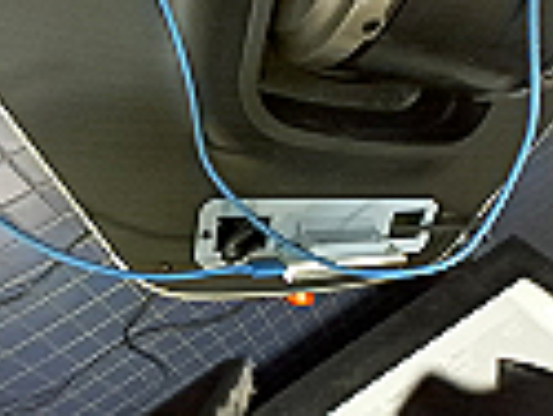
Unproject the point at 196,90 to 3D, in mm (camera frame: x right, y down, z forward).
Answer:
(-44, -65, 224)

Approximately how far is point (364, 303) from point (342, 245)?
2.216 ft

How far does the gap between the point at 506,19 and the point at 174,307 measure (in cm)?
66.1

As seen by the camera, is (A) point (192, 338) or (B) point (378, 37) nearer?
(B) point (378, 37)

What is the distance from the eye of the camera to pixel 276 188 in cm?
27.7

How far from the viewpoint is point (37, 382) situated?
2.199 feet

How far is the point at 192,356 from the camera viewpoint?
2.568ft

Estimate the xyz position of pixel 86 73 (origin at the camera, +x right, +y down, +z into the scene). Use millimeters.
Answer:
(-94, -67, 203)

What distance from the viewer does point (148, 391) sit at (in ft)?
2.565

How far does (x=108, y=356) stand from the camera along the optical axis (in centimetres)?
70.6

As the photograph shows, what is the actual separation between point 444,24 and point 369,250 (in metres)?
0.165

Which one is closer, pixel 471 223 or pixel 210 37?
pixel 210 37

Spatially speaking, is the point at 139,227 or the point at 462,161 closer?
the point at 139,227

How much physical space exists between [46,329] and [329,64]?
641 mm

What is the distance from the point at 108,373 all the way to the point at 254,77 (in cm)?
69.5

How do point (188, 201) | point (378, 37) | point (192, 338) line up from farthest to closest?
1. point (192, 338)
2. point (188, 201)
3. point (378, 37)

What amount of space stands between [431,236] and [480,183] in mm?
70

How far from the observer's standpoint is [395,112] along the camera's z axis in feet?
1.093

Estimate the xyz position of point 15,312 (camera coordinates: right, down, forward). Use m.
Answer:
(-0.386, 0.155, 0.601)

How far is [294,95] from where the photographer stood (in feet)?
0.978

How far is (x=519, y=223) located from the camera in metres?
1.085

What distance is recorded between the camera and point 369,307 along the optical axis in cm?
92.3

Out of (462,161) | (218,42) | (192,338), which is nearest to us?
(218,42)
